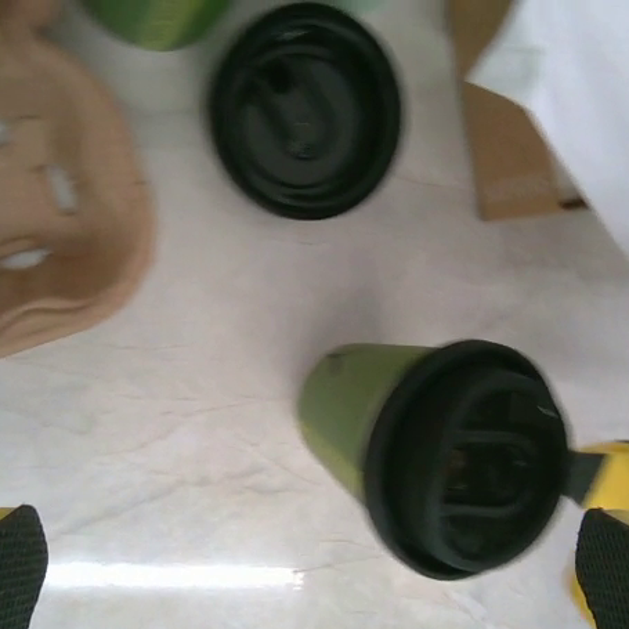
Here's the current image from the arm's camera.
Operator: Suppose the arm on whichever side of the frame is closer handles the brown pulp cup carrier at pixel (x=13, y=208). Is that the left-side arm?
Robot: Yes.
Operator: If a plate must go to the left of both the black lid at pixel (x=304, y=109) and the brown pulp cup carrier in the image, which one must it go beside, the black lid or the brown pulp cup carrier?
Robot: The brown pulp cup carrier.
